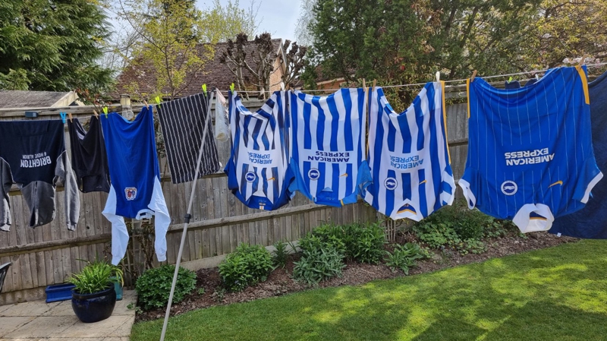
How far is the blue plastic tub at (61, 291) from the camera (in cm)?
464.5
